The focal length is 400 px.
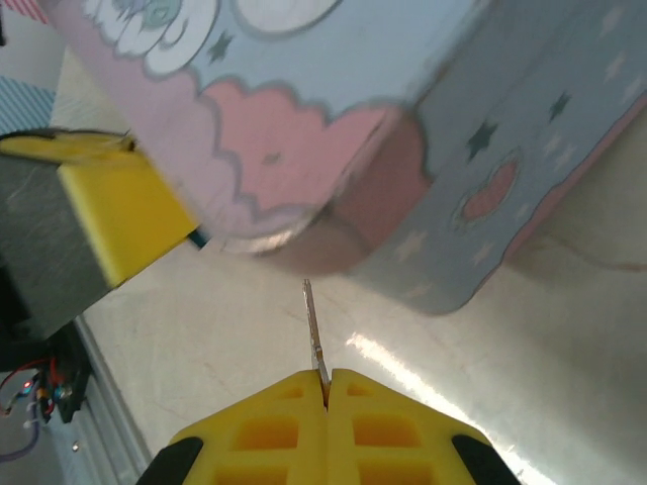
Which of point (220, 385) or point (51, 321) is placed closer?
point (51, 321)

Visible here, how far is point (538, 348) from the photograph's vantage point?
0.12 m

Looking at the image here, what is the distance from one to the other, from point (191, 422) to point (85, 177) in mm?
190

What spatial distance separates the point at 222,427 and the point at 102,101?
436mm

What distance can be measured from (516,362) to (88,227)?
0.426ft

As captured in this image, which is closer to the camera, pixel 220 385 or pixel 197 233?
pixel 197 233

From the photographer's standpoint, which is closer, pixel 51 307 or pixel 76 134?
pixel 51 307

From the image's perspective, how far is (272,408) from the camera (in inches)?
2.86

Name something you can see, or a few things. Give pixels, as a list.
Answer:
- key [311,327]

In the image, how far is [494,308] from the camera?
12.7 cm

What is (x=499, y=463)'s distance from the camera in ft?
0.18

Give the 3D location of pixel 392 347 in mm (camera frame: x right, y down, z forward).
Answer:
(28, 39, 151)

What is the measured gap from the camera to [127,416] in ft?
1.00

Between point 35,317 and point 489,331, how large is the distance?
0.464ft

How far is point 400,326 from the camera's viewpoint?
0.490 feet

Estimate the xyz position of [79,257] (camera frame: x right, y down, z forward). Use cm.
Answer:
(-6.7, 0.4, 11.0)

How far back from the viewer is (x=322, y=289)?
0.583 feet

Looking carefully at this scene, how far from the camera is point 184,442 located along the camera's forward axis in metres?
0.06
